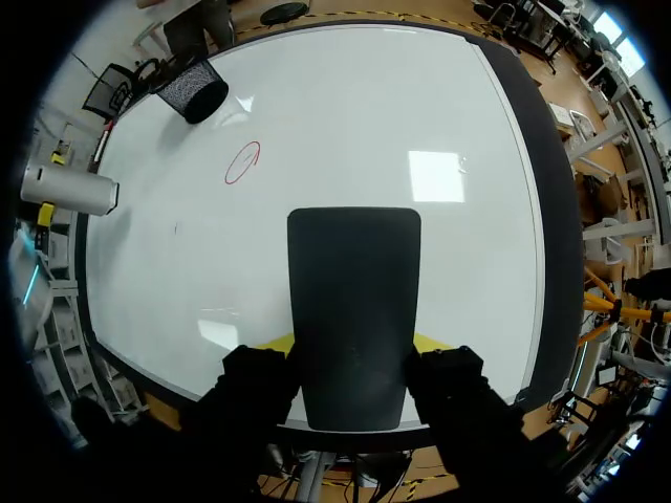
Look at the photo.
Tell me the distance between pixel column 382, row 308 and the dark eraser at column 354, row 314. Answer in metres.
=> roughly 0.011 m
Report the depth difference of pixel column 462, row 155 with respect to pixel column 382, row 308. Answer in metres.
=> roughly 0.119 m
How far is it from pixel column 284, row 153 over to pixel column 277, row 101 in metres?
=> roughly 0.085 m
